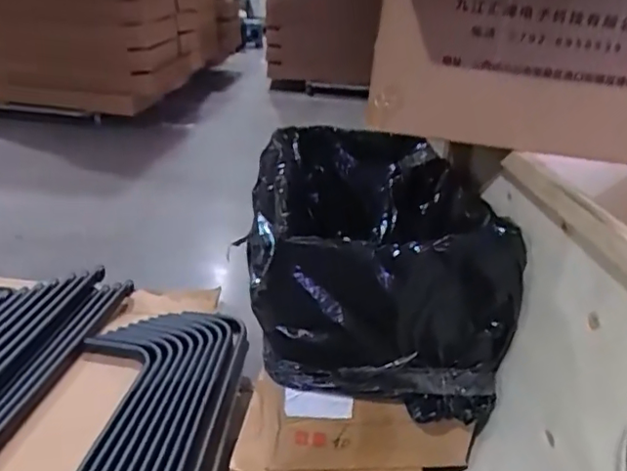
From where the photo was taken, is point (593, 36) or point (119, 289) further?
point (119, 289)

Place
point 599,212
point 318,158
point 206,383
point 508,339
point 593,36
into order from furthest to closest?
point 206,383, point 318,158, point 508,339, point 593,36, point 599,212

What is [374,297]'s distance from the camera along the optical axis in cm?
77.2

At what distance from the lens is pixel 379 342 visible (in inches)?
31.26

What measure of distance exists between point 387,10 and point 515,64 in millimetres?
195

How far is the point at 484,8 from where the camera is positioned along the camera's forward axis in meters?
0.74

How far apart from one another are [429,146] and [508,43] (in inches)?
15.16

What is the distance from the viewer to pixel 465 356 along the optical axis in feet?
2.81

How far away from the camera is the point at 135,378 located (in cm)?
140.6

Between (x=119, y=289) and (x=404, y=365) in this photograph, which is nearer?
(x=404, y=365)

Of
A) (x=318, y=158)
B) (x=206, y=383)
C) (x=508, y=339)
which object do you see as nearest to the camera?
(x=508, y=339)

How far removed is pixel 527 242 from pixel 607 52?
270mm

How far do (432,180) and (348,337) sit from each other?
1.337ft

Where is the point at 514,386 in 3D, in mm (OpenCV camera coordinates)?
(296, 223, 857)

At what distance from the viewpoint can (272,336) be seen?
84.0 centimetres

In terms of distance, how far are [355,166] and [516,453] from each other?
65.7 centimetres

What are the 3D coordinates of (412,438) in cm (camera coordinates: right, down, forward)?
(15.9, 32.4, 93.0)

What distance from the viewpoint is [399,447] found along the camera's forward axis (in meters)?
0.94

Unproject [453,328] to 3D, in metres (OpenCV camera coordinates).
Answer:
(0.195, 0.130, 0.809)

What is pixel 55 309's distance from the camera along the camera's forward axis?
1.56 metres

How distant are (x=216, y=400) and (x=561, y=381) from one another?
2.913 ft

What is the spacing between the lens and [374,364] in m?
0.81
